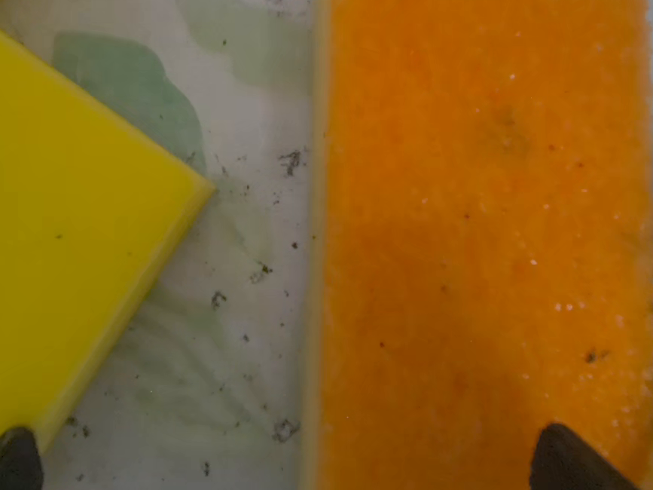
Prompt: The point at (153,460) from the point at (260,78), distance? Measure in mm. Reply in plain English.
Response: It comes to 86 mm.

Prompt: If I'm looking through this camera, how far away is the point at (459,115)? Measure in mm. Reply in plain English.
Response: Its depth is about 102 mm.

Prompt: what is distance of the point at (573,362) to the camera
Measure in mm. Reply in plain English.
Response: Depth: 107 mm.

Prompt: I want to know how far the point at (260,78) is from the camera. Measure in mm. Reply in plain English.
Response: About 118 mm.

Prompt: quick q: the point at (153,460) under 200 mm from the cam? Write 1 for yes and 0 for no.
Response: 1

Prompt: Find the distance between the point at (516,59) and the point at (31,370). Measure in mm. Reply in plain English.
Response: roughly 108 mm

